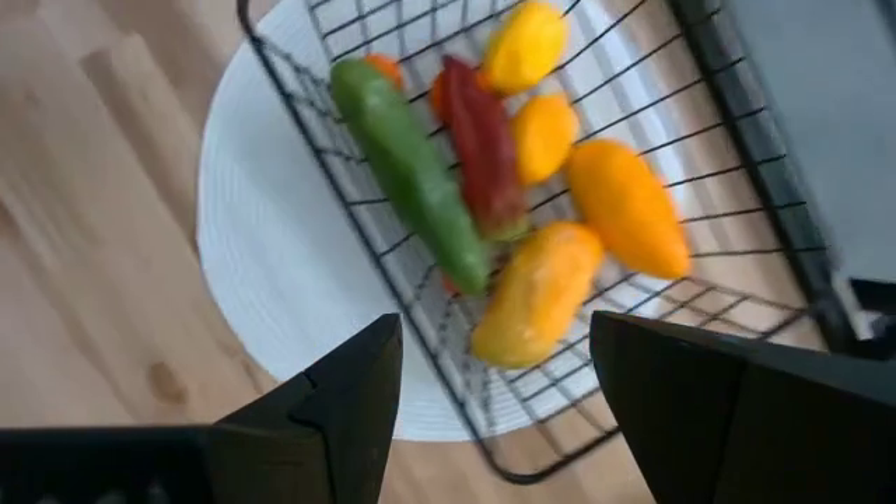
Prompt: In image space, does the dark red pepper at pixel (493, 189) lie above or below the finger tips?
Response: In the image, the dark red pepper at pixel (493, 189) is above the finger tips.

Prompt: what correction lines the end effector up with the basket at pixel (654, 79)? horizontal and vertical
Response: Slide 152 millimeters right and 60 millimeters up.

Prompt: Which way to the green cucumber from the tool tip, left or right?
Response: Going by the photo, left.

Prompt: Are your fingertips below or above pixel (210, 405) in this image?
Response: The fingertips appear above pixel (210, 405) in the image.

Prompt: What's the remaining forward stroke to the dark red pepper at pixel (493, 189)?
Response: 191 millimeters in the pointing direction.

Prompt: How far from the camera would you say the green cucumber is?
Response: The green cucumber sits about 278 millimeters away.

